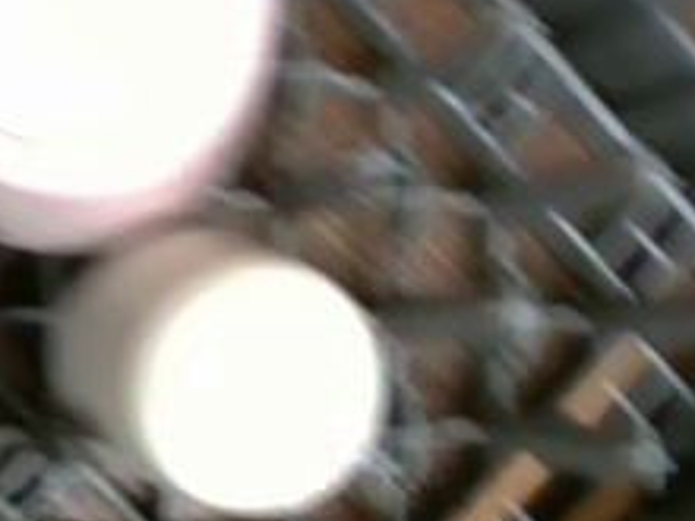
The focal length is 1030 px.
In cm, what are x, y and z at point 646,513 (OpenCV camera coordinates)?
(9.5, 8.3, 35.6)

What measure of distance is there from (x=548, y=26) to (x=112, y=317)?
0.639ft

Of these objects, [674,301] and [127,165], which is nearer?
[127,165]

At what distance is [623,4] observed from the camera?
0.336 meters

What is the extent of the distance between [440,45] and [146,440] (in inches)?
7.87

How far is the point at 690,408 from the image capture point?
0.377 meters

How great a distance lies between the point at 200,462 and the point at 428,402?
0.151 meters

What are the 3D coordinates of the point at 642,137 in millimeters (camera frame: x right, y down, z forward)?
(96, -40, 378)

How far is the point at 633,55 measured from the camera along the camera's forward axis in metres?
0.350

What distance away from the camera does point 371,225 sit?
0.358 meters

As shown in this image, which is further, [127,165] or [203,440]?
[127,165]

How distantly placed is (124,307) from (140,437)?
0.113 ft

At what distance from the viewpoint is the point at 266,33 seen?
0.829 ft

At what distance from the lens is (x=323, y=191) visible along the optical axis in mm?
346

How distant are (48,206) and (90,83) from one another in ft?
0.105

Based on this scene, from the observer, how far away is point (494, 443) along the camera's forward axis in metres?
0.347

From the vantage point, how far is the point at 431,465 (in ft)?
1.162

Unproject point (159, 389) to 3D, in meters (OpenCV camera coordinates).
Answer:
(-0.040, 0.028, 0.215)

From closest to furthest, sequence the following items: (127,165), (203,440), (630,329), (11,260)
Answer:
(203,440) → (127,165) → (11,260) → (630,329)

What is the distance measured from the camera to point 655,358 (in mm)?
373

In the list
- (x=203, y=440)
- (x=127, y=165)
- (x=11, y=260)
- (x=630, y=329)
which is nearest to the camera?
(x=203, y=440)

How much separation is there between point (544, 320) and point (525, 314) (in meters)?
0.025
